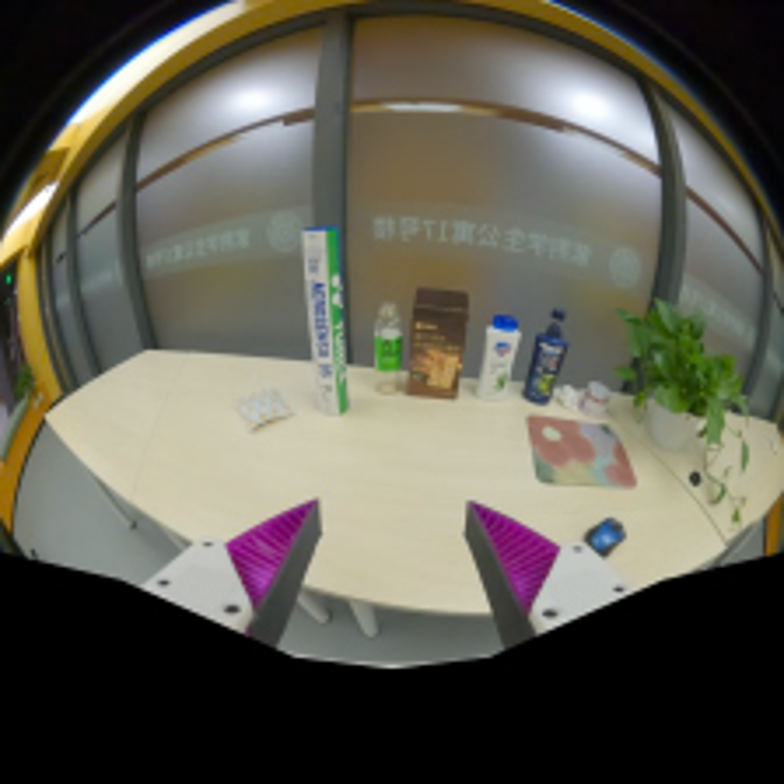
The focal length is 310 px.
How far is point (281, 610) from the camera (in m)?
0.082
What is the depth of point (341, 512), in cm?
45.9
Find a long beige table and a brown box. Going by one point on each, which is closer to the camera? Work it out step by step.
Long beige table: pixel (351, 456), depth ≈ 56.5 cm
Brown box: pixel (439, 341), depth ≈ 64.0 cm
Compare the depths: 56.5 < 64.0
Closer to the camera: long beige table
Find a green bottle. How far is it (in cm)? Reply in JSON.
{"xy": [386, 341], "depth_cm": 66.2}
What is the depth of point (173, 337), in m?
1.025
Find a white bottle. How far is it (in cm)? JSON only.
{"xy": [502, 355], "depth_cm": 64.6}
